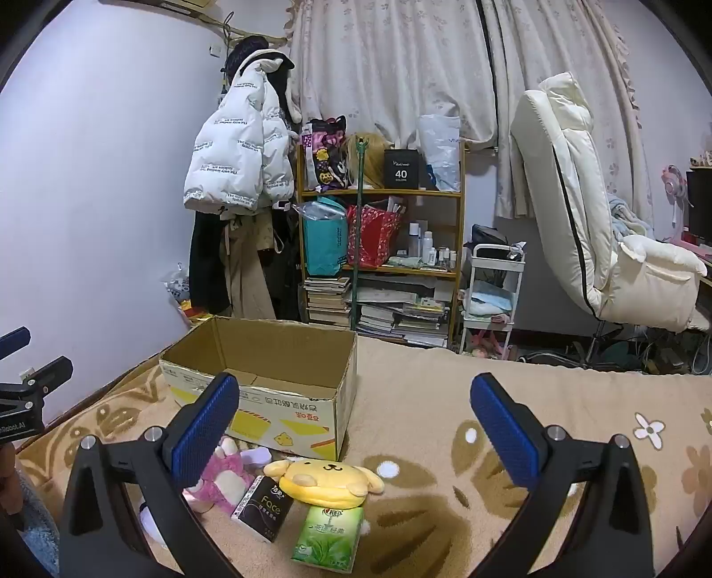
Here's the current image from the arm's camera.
Input: Estimate the depth separation of the surface at x=128, y=272 relative to the pink plush toy located at x=222, y=476. Measure in centimetres.
Output: 69.3
Input: What's nearer the camera in this picture, the surface at x=493, y=343 or the surface at x=545, y=100?
Output: surface at x=545, y=100
Input: Which is at a greater distance from the camera, the surface at x=326, y=259 or the surface at x=248, y=375?
Output: surface at x=326, y=259
Input: How far into the scene is the surface at x=500, y=169, counting from the camera in centimetres?
Output: 101.2
Input: What's the camera depth reading for the surface at x=164, y=258 in centimetres?
Output: 107.9
